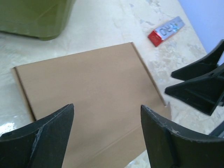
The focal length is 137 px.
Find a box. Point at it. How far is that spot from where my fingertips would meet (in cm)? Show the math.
Where the fingertips would meet: pixel (106, 107), depth ~ 14.8 cm
Box: pixel (88, 91), depth ~ 25.0 cm
Forward = object depth - fingertip depth = 25.0 - 14.8 = 10.2 cm
Right of the fingertips ~ -4.0 cm
Down from the fingertips ~ -1.3 cm
Total distance = sqrt(forward**2 + right**2 + down**2) = sqrt(10.2**2 + (-4.0)**2 + (-1.3)**2) = 11.0 cm
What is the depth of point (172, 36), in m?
0.55
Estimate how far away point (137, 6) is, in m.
0.51
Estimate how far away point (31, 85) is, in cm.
21.2
